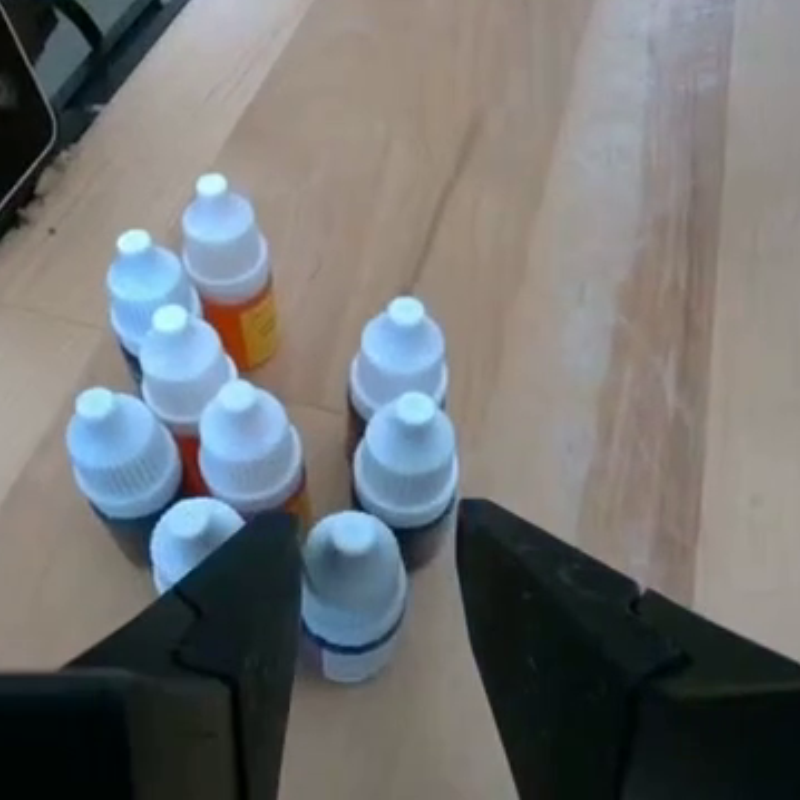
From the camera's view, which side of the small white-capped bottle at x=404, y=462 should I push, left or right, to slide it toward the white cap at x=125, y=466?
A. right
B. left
A
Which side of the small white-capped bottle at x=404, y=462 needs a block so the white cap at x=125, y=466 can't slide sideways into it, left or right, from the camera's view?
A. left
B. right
A
